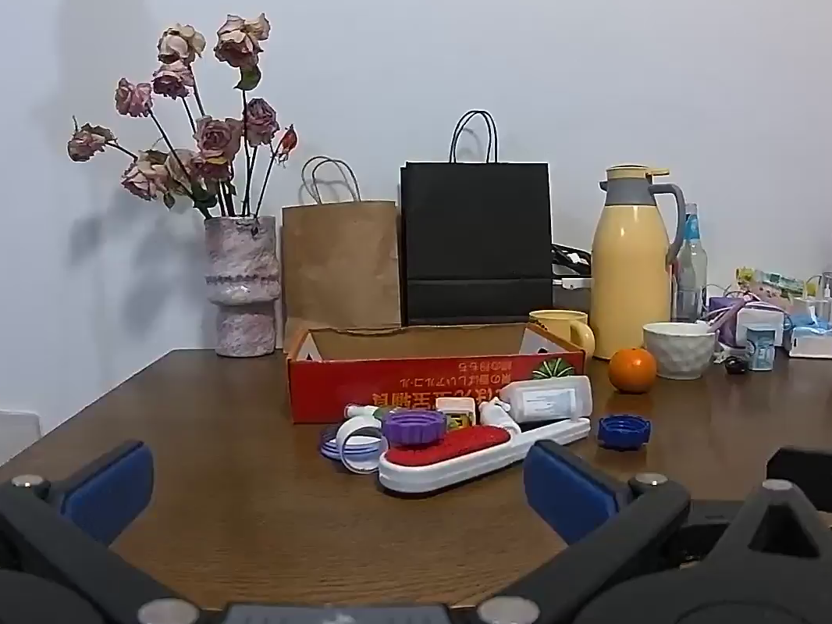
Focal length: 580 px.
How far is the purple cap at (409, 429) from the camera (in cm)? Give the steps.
Actual size ~ 5.4 cm
Edge pixels: (381, 429), (446, 429)
Size in pixels = 446 - 381 = 65 px
Depth = focal length * actual size / size in pixels = 580 * 5.4 / 65 = 48.2 cm
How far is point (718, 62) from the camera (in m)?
1.014
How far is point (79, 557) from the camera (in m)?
0.071
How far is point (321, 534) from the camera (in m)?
0.386
